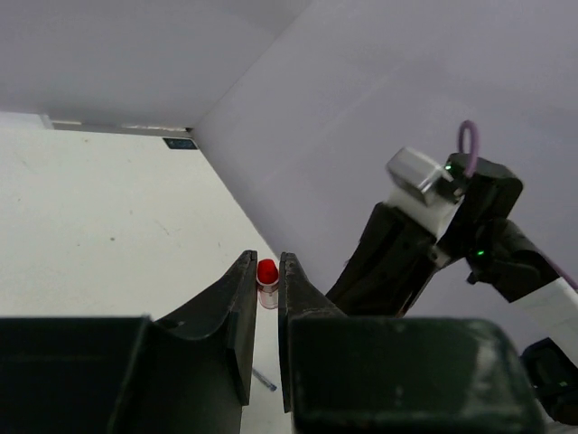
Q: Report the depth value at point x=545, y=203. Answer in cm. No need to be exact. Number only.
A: 68
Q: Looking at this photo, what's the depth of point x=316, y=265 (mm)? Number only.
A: 907
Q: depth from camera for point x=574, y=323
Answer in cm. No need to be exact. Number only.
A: 39
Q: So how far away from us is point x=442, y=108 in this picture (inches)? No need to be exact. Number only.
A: 29
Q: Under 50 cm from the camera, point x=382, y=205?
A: Yep
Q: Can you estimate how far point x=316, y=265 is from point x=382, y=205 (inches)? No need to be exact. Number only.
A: 24
